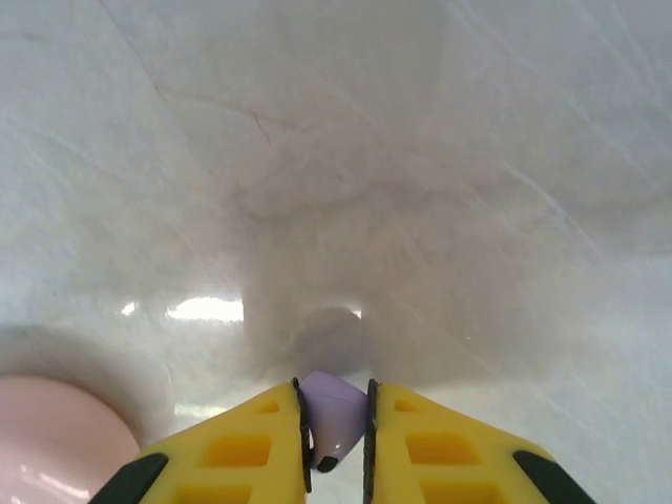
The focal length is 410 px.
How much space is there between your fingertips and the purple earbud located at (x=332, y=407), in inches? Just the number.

0.3

